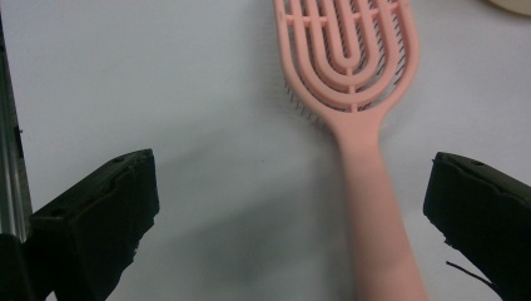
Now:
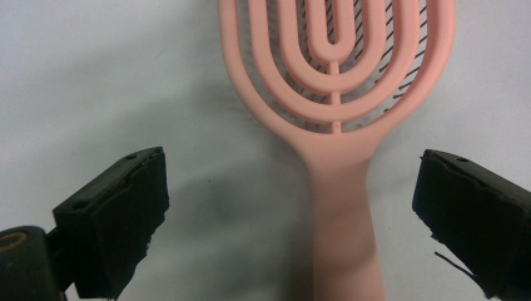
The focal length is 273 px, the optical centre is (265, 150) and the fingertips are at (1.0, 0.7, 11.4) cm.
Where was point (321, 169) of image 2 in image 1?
[346, 136]
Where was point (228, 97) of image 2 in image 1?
[278, 104]
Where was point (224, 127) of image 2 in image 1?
[274, 124]
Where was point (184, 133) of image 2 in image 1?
[244, 129]
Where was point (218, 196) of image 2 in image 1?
[268, 172]
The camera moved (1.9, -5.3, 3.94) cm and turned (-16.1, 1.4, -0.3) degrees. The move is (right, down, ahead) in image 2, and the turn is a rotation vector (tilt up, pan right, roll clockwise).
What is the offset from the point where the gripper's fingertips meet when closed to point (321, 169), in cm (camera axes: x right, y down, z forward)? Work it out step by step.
In image 1: (346, 136)
Lens distortion: small
Without the rotation = (346, 136) rotated by (16.1, -1.4, 0.3) degrees = (343, 57)
Disparity in y = 57 - 169 = -112 px
Pixels from centre = 57 - 150 = -93 px
Depth = (focal length * move down - pixels from centre * move ahead) / disparity = (273 * (-5.3) - (-93) * 3.94) / (-112) = (-1446.9 - (-366.42)) / (-112) = -1080.48 / (-112) = 9.6 cm
Right of the camera = (x - centre x) * depth / focal length = (321 - 265) * 9.6 / 273 = 2.0 cm
Down from the camera = (y - centre y) * depth / focal length = (169 - 150) * 9.6 / 273 = 0.7 cm
Offset = (right, down, depth) - fingertips = (2.0, 0.7, 9.6) - (1.0, 0.7, 11.4) = (1.0, 0.0, -1.8) cm
Would the fingertips close on that exact spot? yes
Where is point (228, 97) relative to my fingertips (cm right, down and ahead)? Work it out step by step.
In image 1: (278, 104)
Lens distortion: small
Without the rotation = (278, 104) rotated by (16.1, -1.4, 0.3) degrees = (273, 19)
Disparity in y = 19 - 97 = -78 px
Pixels from centre = 19 - 150 = -131 px
Depth = (focal length * move down - pixels from centre * move ahead) / disparity = (273 * (-5.3) - (-131) * 3.94) / (-78) = (-1446.9 - (-516.14)) / (-78) = -930.76 / (-78) = 11.9 cm
Right of the camera = (x - centre x) * depth / focal length = (228 - 265) * 11.9 / 273 = -1.6 cm
Down from the camera = (y - centre y) * depth / focal length = (97 - 150) * 11.9 / 273 = -2.3 cm
Offset = (right, down, depth) - fingertips = (-1.6, -2.3, 11.9) - (1.0, 0.7, 11.4) = (-2.6, -3.0, 0.5) cm
Would the fingertips close on that exact spot? no
